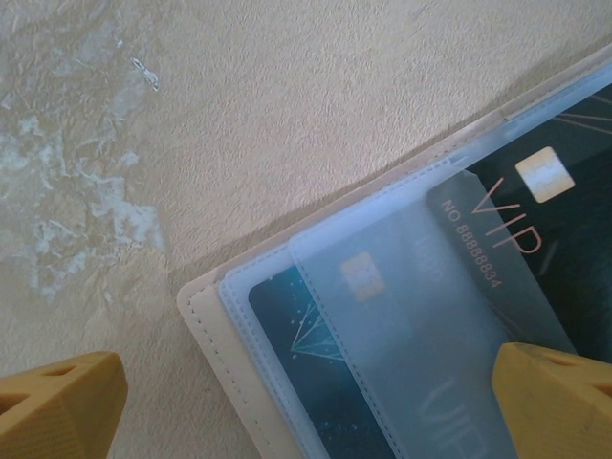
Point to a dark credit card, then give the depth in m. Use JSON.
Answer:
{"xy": [540, 225], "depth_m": 0.088}

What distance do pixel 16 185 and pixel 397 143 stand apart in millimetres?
111

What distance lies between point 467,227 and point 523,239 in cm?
1.3

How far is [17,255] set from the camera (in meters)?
0.107

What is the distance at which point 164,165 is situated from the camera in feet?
0.351

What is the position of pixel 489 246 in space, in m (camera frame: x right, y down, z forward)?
(0.046, 0.005, 0.091)

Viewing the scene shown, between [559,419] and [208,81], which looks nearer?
[559,419]

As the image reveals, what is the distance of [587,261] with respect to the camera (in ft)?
0.276

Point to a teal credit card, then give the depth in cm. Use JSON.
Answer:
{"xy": [320, 359], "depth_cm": 9.2}

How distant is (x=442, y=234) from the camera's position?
0.307 feet

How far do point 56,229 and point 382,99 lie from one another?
0.332ft

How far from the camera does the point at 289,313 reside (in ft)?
0.305

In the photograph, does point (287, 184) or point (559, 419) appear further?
point (287, 184)

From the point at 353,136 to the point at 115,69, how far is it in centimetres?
7.3

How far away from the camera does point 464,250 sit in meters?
0.092

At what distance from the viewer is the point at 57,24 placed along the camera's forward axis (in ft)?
0.360

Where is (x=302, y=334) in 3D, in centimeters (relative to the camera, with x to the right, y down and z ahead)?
(0.0, 2.7, 9.3)

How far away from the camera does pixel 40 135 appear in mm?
108
